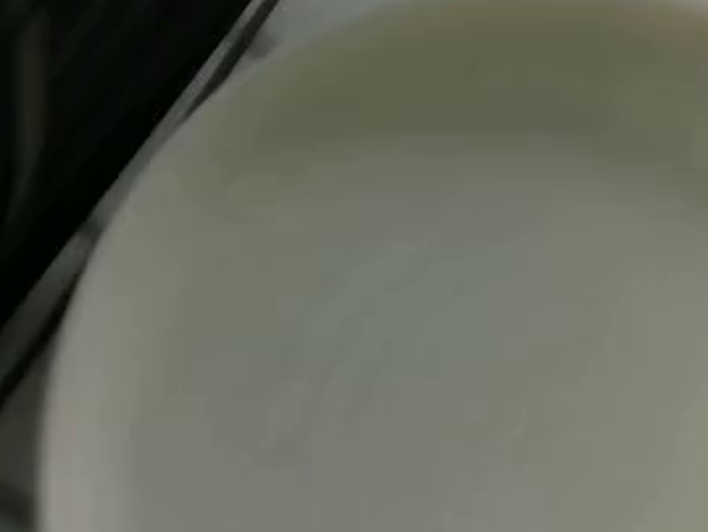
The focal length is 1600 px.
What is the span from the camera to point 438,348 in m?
0.324

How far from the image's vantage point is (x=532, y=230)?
337mm

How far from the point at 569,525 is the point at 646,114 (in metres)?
0.091

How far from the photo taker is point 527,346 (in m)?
0.329

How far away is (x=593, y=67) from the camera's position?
0.341 m

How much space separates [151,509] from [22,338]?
0.137ft

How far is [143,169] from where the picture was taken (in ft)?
1.068

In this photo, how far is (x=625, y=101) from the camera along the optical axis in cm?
34.4

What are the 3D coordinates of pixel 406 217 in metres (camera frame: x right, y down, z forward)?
(0.011, -0.010, 0.330)

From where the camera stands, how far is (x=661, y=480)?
32.8 centimetres

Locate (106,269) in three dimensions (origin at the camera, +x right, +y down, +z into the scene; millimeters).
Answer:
(-46, 1, 297)

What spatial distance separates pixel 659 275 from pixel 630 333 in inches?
0.61

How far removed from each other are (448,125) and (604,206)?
1.52 inches

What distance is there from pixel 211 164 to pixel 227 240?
1.6cm

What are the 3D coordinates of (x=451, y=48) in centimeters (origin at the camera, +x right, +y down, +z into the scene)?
(2.0, -4.5, 33.3)

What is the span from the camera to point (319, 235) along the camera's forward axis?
0.324 meters

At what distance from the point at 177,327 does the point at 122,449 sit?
0.026 m

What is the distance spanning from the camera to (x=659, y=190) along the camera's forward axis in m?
0.347
